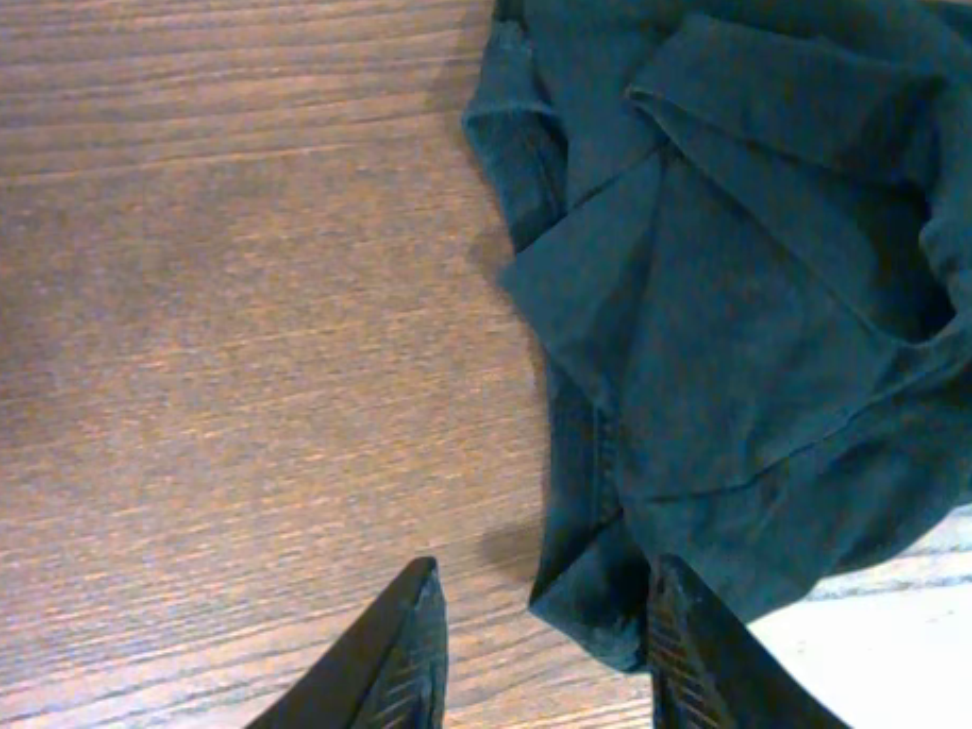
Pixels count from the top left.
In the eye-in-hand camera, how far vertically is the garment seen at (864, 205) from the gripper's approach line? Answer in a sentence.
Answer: Shift 2.0 cm up to line up.
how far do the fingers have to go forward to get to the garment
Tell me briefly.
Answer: 13.4 cm or so.
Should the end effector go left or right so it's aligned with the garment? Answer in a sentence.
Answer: It's right for the garment.
